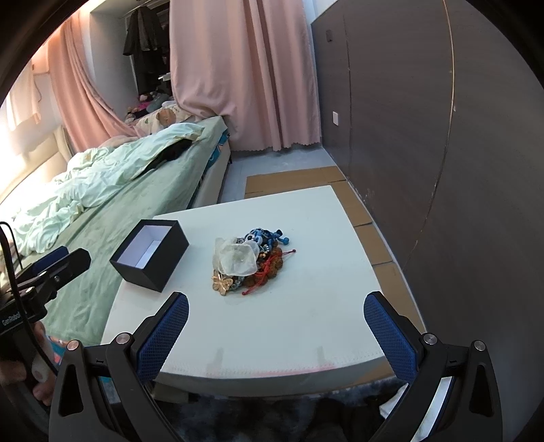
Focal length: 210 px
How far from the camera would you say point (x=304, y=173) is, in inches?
The depth is 56.7 inches.
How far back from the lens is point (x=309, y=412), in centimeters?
Close to 42.8 centimeters.
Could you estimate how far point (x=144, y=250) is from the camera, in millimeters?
Approximately 371 millimeters.
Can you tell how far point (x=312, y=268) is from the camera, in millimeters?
298 millimeters, roughly.
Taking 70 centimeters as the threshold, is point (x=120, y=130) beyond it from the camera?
yep
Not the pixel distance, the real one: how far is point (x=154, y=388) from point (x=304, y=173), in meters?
Roughly 1.448 meters in a straight line.
